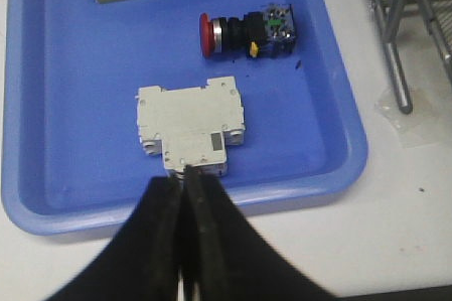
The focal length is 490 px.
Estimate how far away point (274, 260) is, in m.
0.076
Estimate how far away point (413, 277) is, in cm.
33.2
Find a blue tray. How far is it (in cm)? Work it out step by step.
Location: (82, 55)
Endpoints: (6, 68), (328, 21)
Size in pixels = sqrt((328 - 6)^2 + (68 - 21)^2) = 325 px
True size: about 26.1 cm
Distance = focal length * true size / size in pixels = 490 * 26.1 / 325 = 39.4 cm
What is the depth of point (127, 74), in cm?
42.1
